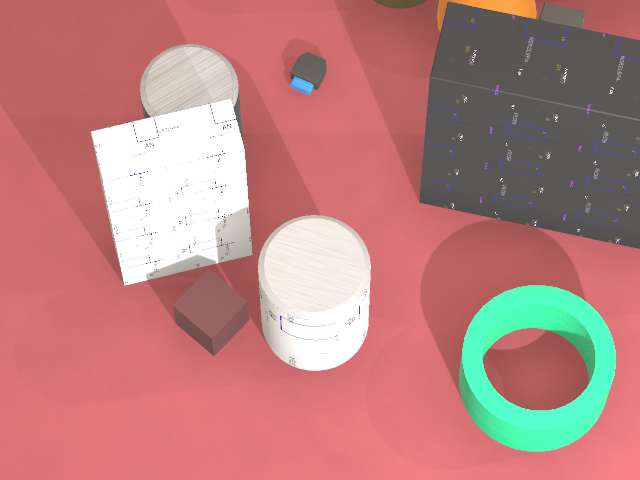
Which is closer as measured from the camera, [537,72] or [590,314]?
[537,72]

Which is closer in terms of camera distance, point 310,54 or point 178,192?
point 178,192

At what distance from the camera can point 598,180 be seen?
1.702 meters

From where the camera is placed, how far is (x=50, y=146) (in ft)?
5.986

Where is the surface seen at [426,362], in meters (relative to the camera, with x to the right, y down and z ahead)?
(0.073, 0.085, 1.763)

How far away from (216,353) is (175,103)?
182 millimetres

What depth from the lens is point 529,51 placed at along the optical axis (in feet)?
5.323

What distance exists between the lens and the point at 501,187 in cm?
174.9

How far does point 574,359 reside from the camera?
1.763 metres

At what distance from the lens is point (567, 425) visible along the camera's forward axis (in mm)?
1695

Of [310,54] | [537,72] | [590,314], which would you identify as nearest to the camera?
[537,72]

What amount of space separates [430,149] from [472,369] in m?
0.150

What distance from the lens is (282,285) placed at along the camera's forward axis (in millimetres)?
1667

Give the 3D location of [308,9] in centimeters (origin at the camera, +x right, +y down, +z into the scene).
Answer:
(-0.8, -16.8, 186.5)

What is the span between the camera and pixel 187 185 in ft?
5.420

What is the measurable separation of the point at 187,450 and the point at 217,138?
0.240 m

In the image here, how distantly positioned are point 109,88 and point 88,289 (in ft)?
0.509

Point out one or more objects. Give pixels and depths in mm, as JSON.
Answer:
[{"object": "cube", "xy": [211, 312], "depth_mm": 1738}, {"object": "plug", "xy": [308, 73], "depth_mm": 1833}]
